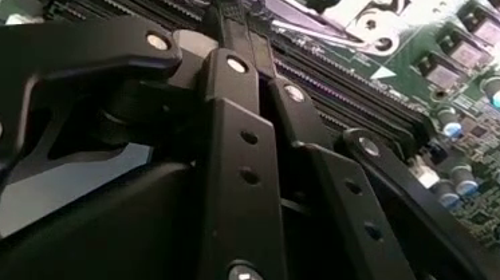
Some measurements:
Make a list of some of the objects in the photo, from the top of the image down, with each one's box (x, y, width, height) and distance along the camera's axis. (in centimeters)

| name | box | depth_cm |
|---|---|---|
| cylindrical capacitor | [437, 107, 25, 31] | 18.6 |
| cylindrical capacitor | [409, 158, 32, 31] | 18.7 |
| cylindrical capacitor | [449, 163, 30, 34] | 20.3 |
| cylindrical capacitor | [432, 180, 29, 28] | 20.8 |

